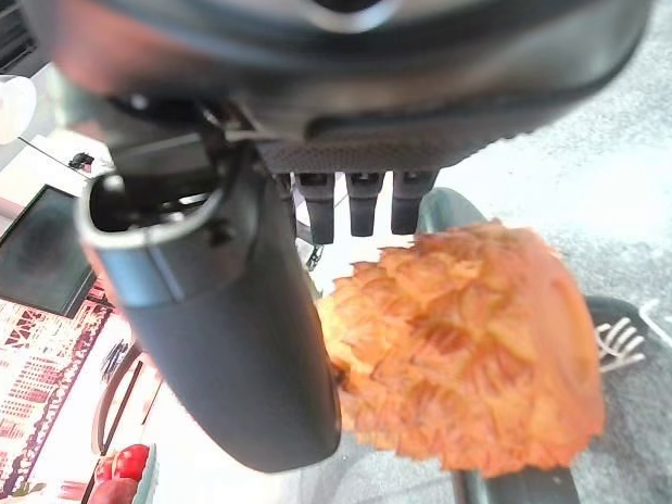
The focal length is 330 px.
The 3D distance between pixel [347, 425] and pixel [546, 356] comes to 7.5 cm.
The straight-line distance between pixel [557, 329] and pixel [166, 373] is 12.6 cm.
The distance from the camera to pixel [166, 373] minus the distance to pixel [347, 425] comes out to -5.8 cm.
